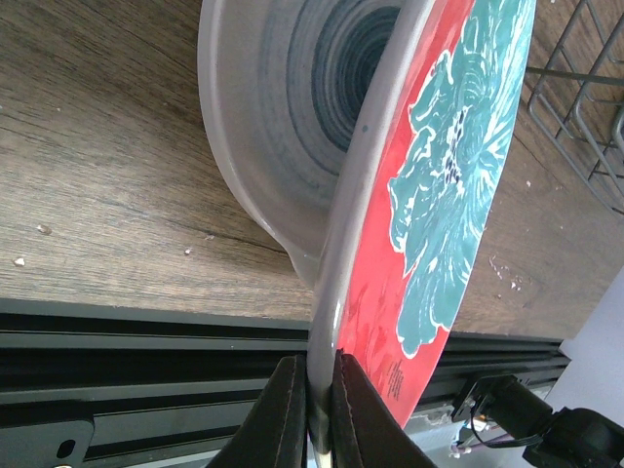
Who is nearer to the camera, the spot at (342, 357) or the spot at (529, 281)?
The spot at (342, 357)
Does the camera see the spot at (30, 420) from a shorter distance than the spot at (228, 325)? (Y/N)
Y
For this image, is the spot at (198, 168) less than 5 in away from the camera? (Y/N)
N
Please tell me the depth of the spot at (257, 360) as seen from the camera.
9.5 in
